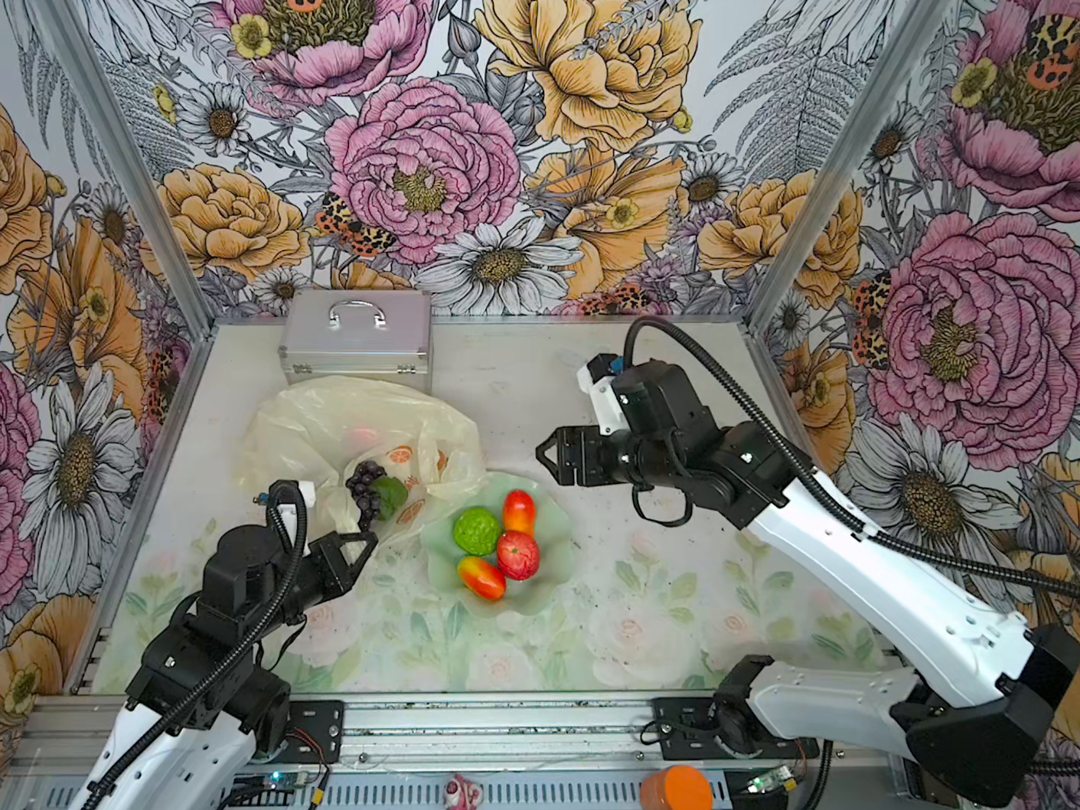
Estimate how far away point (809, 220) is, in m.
1.079
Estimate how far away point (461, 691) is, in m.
0.788
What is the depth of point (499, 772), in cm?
72.4
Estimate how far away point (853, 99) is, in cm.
93.5
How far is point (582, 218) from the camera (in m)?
1.100
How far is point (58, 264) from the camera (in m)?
0.830
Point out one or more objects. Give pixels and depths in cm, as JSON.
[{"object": "green bumpy fruit", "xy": [475, 530], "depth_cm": 87.3}, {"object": "red strawberry", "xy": [519, 556], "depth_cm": 84.3}, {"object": "green circuit board", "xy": [769, 778], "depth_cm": 72.3}, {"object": "yellow orange mango", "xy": [482, 577], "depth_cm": 83.9}, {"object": "orange round cap", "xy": [677, 789], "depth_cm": 62.4}, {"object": "silver metal case", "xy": [327, 333], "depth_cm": 101.6}]
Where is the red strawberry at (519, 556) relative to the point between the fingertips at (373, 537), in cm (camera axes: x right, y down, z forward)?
19.6, 5.8, 10.3
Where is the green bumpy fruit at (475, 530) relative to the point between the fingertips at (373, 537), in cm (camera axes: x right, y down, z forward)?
13.4, 2.7, 13.3
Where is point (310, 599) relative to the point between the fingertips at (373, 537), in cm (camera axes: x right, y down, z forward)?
-5.4, 3.9, -10.5
